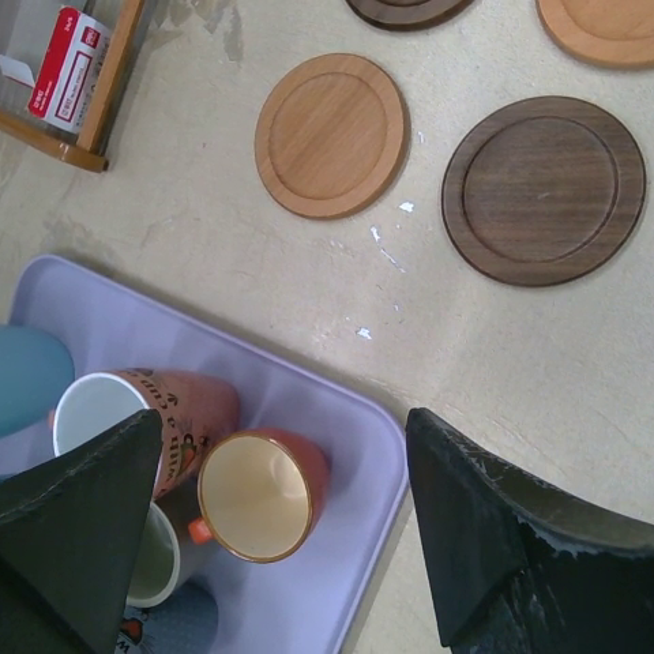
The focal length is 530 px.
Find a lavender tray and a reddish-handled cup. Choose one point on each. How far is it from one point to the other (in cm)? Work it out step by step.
Lavender tray: pixel (294, 605), depth ≈ 31.3 cm
Reddish-handled cup: pixel (265, 477), depth ≈ 30.3 cm
Gap in the image plane ≈ 8.1 cm
Depth gap = 31.3 − 30.3 = 1.0 cm
Straight-line distance = √(gap in the image plane² + depth gap²) = √(8.1² + 1.0²) = 8.2 cm
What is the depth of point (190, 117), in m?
0.33
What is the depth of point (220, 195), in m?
0.33
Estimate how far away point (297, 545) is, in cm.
24.8
